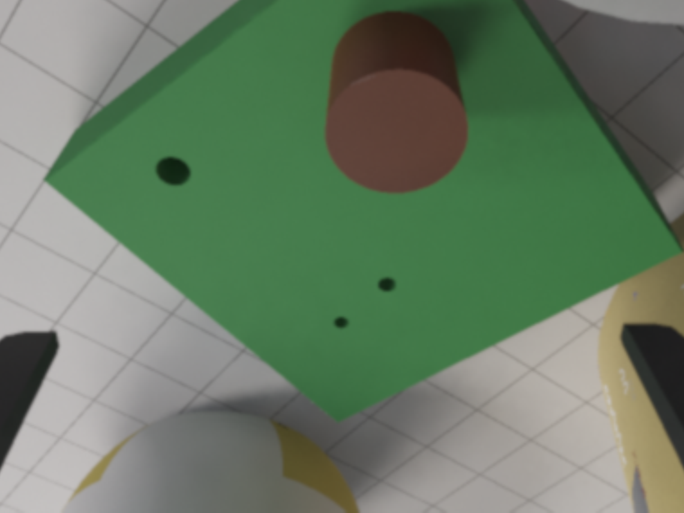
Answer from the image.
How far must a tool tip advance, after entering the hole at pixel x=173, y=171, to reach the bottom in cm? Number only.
1.0
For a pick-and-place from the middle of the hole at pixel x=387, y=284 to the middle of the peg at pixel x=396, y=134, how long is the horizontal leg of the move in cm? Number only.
5.9
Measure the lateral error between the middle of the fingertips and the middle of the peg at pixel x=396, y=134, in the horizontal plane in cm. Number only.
3.0
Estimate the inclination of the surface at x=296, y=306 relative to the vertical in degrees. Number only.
90
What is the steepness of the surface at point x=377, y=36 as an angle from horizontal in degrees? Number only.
90
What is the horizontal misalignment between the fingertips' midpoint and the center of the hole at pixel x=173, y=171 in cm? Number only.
4.0
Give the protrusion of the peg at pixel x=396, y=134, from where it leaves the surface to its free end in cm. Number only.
2.6
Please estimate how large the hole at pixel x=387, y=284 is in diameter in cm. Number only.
0.5
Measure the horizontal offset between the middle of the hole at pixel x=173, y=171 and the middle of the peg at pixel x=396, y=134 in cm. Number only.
5.5
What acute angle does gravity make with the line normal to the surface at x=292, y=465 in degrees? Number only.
76
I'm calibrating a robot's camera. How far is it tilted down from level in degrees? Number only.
50
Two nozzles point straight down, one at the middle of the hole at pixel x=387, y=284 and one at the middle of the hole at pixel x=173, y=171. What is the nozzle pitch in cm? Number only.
5.9
